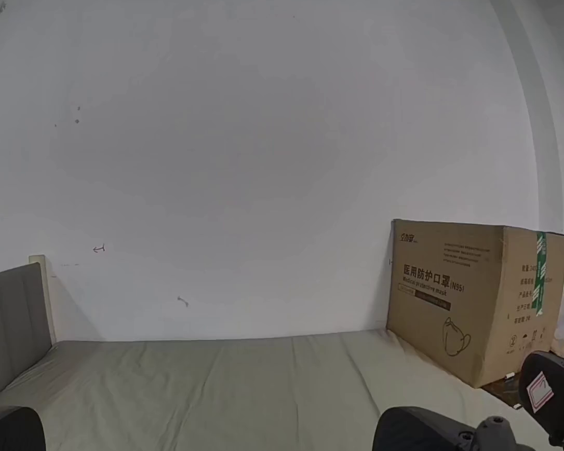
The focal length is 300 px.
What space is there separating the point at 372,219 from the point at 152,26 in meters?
1.268

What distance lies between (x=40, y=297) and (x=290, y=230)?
1037 mm

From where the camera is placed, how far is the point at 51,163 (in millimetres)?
938

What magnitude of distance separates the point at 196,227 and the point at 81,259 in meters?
0.490

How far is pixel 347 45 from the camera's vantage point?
1.252m

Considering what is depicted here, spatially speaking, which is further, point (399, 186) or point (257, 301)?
point (399, 186)

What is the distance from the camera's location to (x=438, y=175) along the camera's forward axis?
4.529 feet

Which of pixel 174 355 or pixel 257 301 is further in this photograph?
pixel 257 301

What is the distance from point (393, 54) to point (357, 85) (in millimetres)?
331

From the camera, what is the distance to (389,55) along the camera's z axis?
130.8 centimetres

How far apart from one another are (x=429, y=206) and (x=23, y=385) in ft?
5.881

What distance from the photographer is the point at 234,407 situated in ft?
2.113

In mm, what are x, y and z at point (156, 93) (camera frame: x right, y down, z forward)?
(-470, -550, 1050)

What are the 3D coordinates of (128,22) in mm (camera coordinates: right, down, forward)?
(-598, -945, 1010)

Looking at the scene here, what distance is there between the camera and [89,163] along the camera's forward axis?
984mm

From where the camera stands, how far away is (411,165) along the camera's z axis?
1.335 metres

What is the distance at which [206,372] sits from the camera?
2.690ft

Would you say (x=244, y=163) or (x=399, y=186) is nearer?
(x=244, y=163)

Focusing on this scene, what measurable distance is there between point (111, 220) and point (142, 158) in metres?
0.277

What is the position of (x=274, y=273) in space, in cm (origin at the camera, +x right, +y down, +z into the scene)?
(-2.6, 19.0, 117.8)

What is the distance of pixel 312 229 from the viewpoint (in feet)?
3.989
